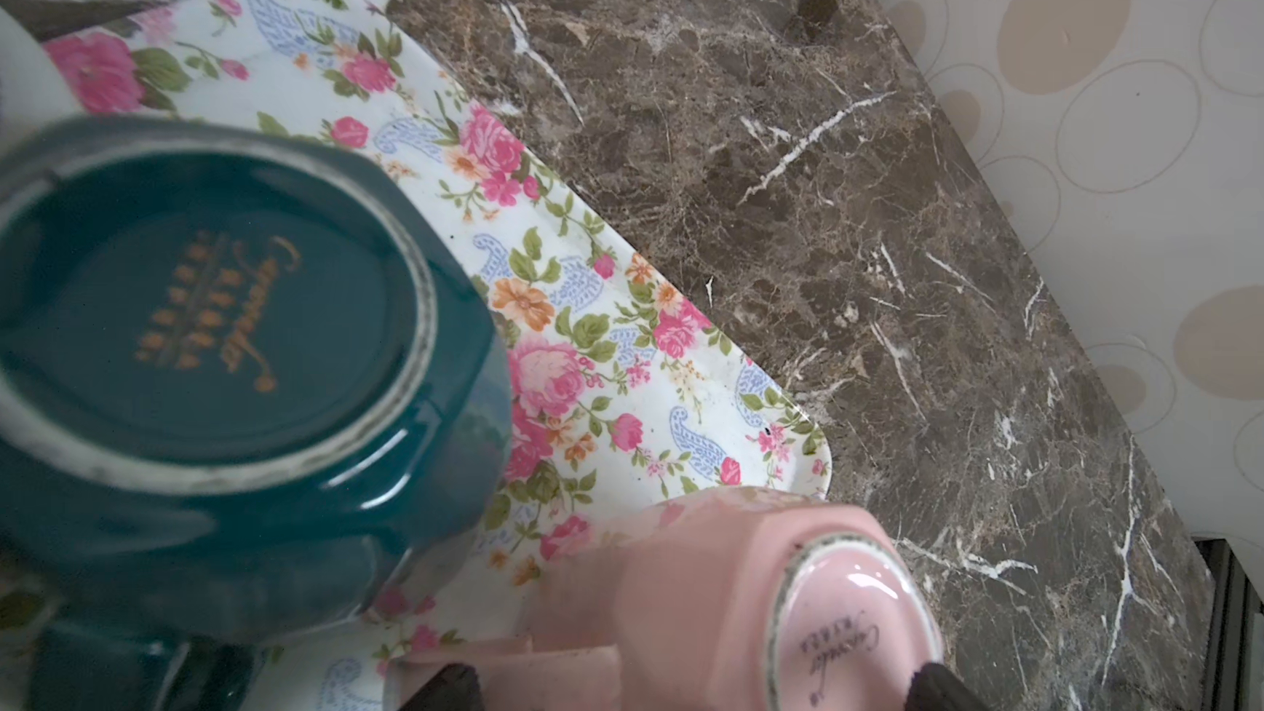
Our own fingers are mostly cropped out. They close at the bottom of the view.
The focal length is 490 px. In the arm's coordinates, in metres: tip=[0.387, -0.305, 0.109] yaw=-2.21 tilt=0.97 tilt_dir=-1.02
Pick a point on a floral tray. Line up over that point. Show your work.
Floral tray: at (652, 416)
Spot straight below the gripper: (688, 698)
Offset right in the picture ~ 0.031 m (measured in the arm's xy plane; from this camera angle, the point appears left of the landing spot)
Offset up in the picture ~ 0.095 m
Picture right, in the arm's axes = (cos(yaw), sin(yaw)) = (cos(-2.21), sin(-2.21)) = (-0.597, -0.803)
Picture up, in the arm's axes = (-sin(yaw), cos(yaw)) = (0.803, -0.597)
Move = offset right * picture right + offset up * picture up = 0.031 * (-0.597, -0.803) + 0.095 * (0.803, -0.597) = (0.058, -0.082) m
Target = tip + move = (0.387, -0.305) + (0.058, -0.082) = (0.445, -0.387) m
Distance to move = sqrt(0.058**2 + (-0.082)**2) = 0.100 m
Already lined up (within 0.02 m)? 0.100 >= 0.02, so no
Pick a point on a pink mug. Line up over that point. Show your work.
Pink mug: at (720, 646)
Spot straight below the gripper: (688, 698)
Offset right in the picture ~ -0.004 m
Offset up in the picture ~ 0.008 m
Picture right, in the arm's axes = (cos(yaw), sin(yaw)) = (cos(-2.21), sin(-2.21)) = (-0.597, -0.803)
Picture up, in the arm's axes = (-sin(yaw), cos(yaw)) = (0.803, -0.597)
Move = offset right * picture right + offset up * picture up = -0.004 * (-0.597, -0.803) + 0.008 * (0.803, -0.597) = (0.009, -0.002) m
Target = tip + move = (0.387, -0.305) + (0.009, -0.002) = (0.396, -0.307) m
Distance to move = sqrt(0.009**2 + (-0.002)**2) = 0.009 m
Already lined up (within 0.02 m)? 0.009 < 0.02, so yes
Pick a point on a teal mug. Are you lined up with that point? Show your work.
Teal mug: at (255, 376)
Spot straight below the gripper: (688, 698)
Offset right in the picture ~ -0.072 m
Offset up in the picture ~ 0.039 m
Picture right, in the arm's axes = (cos(yaw), sin(yaw)) = (cos(-2.21), sin(-2.21)) = (-0.597, -0.803)
Picture up, in the arm's axes = (-sin(yaw), cos(yaw)) = (0.803, -0.597)
Move = offset right * picture right + offset up * picture up = -0.072 * (-0.597, -0.803) + 0.039 * (0.803, -0.597) = (0.074, 0.035) m
Target = tip + move = (0.387, -0.305) + (0.074, 0.035) = (0.461, -0.270) m
Distance to move = sqrt(0.074**2 + 0.035**2) = 0.082 m
Lined up (within 0.02 m)? 0.082 >= 0.02, so no
